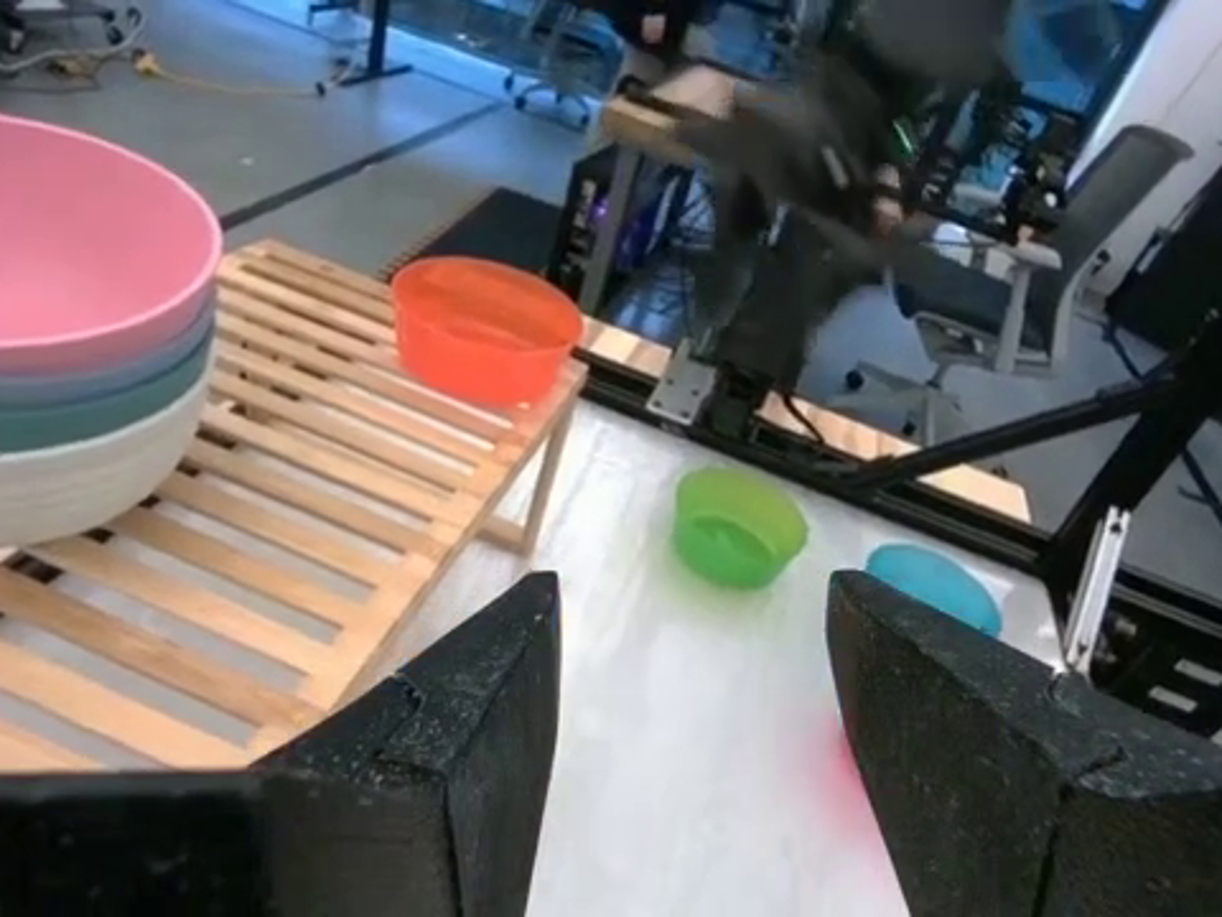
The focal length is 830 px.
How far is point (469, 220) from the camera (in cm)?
335.2
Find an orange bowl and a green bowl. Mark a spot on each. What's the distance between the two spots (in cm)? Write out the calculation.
Orange bowl: pixel (497, 360), depth ≈ 49.1 cm
Green bowl: pixel (742, 523), depth ≈ 72.4 cm
Gap in the image plane ≈ 21.2 cm
Depth gap = 72.4 - 49.1 = 23.3 cm
Straight-line distance = sqrt(gap in the image plane^2 + depth gap^2) = sqrt(21.2^2 + 23.3^2) = 31.5 cm
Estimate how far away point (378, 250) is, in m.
2.923
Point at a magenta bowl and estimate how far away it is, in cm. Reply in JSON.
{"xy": [11, 250], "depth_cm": 32.4}
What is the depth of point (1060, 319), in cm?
246.7
